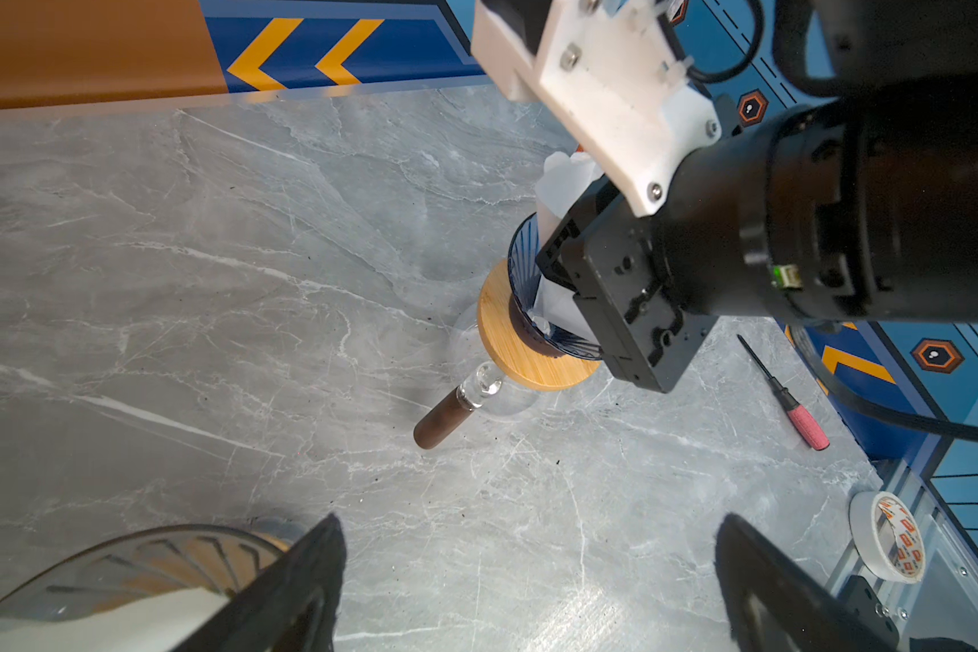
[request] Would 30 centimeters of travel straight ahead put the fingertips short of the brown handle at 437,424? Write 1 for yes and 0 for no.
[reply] 0
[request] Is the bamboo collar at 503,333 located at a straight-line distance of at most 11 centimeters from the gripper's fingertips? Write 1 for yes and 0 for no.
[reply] 0
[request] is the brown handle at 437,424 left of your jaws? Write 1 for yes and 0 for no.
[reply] 1
